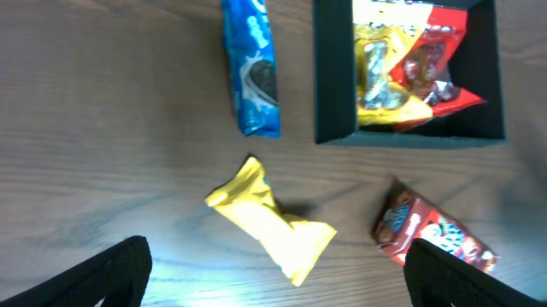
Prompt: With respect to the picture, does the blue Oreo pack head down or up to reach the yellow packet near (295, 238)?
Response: down

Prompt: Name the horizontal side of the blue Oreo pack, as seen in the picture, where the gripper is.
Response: right

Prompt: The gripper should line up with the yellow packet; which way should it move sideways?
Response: right

